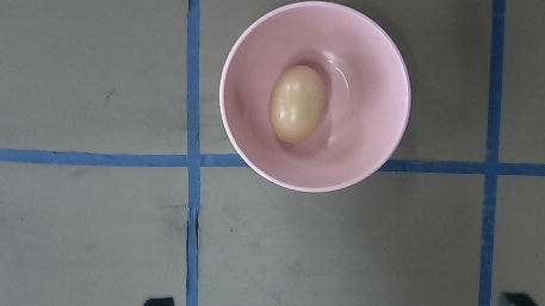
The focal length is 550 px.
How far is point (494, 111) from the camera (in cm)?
43.4
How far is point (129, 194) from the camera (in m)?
0.455
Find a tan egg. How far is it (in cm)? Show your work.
Position in the image: (298, 98)
Opposite edges: (298, 66), (298, 142)
Apparent span = 142 − 66 = 76 px
Real span ≈ 5.8 cm
Distance = focal length × real span ÷ apparent span = 550 × 5.8 ÷ 76 = 42.0 cm
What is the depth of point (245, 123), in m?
0.413
